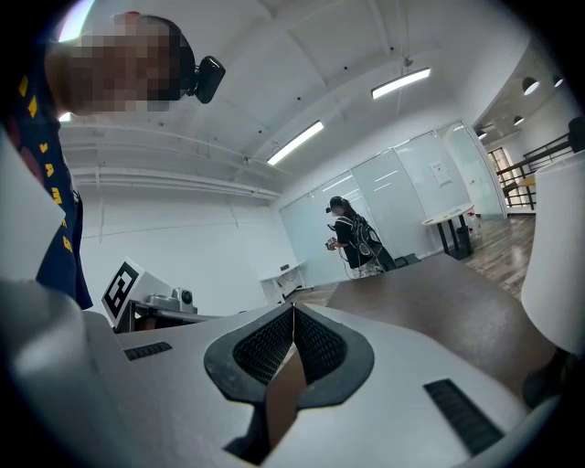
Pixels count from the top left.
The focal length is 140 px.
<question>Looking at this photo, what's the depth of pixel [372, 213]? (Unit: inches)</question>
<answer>104.6 inches.</answer>
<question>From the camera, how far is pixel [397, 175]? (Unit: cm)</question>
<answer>229.7 centimetres.</answer>
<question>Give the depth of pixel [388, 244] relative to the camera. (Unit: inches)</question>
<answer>100.3 inches.</answer>
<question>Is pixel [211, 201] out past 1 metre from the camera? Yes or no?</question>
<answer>Yes.</answer>
